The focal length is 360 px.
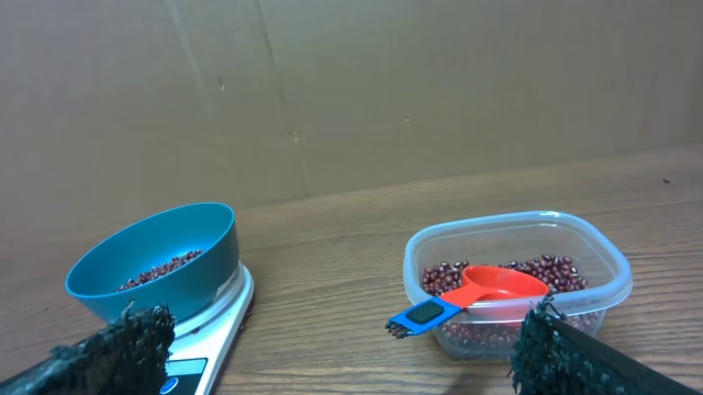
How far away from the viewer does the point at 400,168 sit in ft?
2.020

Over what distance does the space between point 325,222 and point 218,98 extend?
28.0 centimetres

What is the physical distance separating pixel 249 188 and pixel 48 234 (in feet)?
1.617

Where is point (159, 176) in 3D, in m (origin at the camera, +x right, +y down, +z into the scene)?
(-0.362, -0.038, 0.681)

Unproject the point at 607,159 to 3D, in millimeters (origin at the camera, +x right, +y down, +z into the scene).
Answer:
(403, -56, 549)

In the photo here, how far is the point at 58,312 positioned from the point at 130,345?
0.549 meters

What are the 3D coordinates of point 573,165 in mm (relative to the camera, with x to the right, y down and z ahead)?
(355, -48, 559)

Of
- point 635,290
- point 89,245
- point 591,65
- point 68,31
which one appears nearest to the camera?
point 635,290

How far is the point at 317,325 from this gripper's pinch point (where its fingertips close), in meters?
0.285

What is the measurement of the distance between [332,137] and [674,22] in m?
0.503

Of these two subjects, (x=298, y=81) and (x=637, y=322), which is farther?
(x=298, y=81)

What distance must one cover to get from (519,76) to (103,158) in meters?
0.747

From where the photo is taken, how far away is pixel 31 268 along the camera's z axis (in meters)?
0.631

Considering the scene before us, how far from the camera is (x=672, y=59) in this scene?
49.6 cm

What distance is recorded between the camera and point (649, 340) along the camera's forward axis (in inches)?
10.71

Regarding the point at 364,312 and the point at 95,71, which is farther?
the point at 95,71

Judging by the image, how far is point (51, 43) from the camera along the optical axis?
59.5cm

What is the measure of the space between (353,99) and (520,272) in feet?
1.233

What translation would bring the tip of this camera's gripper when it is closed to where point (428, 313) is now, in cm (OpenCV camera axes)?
(5.0, 3.9, 12.8)

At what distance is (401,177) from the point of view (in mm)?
622

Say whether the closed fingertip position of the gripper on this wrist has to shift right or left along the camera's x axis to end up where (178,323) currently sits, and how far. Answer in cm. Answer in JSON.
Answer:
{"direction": "left", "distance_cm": 16.4}

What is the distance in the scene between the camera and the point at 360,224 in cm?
52.8

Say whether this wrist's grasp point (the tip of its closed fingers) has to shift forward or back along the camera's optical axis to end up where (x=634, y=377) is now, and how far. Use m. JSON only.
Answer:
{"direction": "back", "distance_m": 0.035}

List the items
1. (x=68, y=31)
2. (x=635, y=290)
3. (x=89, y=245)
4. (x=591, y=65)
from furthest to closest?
(x=89, y=245), (x=68, y=31), (x=591, y=65), (x=635, y=290)

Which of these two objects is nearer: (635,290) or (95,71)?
(635,290)

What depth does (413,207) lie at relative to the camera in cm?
54.1

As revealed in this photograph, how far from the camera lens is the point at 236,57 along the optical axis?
568mm
